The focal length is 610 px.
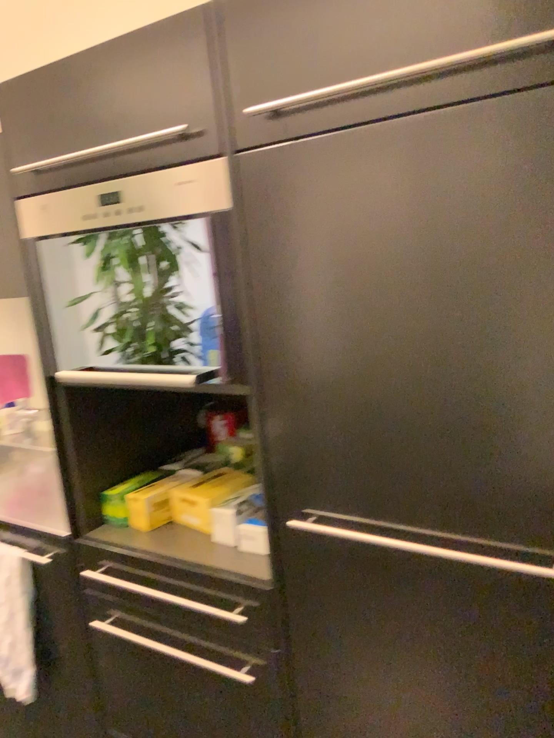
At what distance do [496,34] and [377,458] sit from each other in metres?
0.60

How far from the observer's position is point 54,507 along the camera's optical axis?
65.3 inches

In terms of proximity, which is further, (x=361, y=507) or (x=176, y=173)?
(x=176, y=173)

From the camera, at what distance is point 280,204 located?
948mm

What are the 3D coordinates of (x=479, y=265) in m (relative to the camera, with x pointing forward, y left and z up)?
(0.80, -0.27, 0.13)

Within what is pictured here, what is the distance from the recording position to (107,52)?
1079 mm

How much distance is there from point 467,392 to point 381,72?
45cm

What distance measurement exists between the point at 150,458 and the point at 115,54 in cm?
94

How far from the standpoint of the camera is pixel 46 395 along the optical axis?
7.38ft

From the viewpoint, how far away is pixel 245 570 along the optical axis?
3.84 feet

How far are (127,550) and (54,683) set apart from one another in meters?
0.58

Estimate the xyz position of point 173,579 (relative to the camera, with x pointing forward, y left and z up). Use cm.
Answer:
(130, 22, -46)

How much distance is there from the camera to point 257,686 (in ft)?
4.00

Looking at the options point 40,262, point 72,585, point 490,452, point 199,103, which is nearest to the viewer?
point 490,452

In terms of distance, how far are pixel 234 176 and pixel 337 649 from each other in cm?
82

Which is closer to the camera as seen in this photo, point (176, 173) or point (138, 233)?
point (176, 173)

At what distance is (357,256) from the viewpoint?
90 centimetres

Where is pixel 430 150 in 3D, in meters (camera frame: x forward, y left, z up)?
(0.81, -0.20, 0.28)

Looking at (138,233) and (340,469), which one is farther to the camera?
(138,233)

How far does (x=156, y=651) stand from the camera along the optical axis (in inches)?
53.9

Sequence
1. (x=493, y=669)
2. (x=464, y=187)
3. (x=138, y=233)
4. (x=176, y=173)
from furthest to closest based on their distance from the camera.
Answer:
1. (x=138, y=233)
2. (x=176, y=173)
3. (x=493, y=669)
4. (x=464, y=187)

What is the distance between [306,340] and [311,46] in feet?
1.40

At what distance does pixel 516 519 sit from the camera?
0.85m
